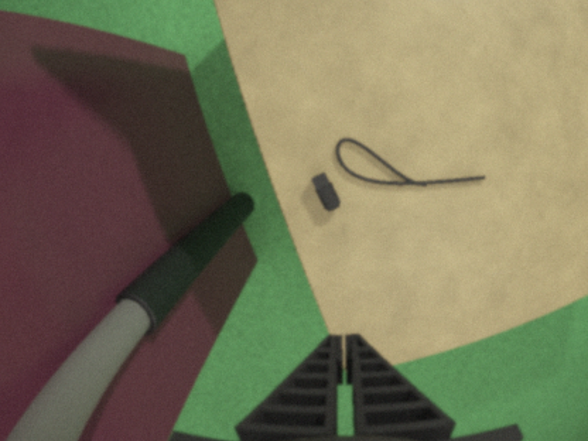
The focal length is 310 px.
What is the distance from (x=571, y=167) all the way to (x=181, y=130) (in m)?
0.914

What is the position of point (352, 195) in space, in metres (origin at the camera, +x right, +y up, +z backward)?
(0.071, 0.030, -0.374)

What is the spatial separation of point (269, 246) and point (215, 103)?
1.768ft

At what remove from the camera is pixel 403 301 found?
1.353 feet

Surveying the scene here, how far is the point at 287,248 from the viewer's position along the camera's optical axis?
3.686 feet

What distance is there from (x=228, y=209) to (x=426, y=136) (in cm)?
66.4

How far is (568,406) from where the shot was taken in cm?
125.8

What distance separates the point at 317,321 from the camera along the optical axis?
1214 mm

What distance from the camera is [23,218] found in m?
0.330

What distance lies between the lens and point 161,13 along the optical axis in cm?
90.4

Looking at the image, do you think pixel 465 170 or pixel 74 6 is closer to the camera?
pixel 465 170

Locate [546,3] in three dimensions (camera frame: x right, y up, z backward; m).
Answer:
(0.324, 0.295, -0.243)

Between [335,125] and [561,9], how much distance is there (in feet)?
1.223

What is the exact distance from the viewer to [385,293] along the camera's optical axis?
412mm

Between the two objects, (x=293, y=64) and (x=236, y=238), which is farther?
(x=236, y=238)

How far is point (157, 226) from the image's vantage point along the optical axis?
2.130 ft
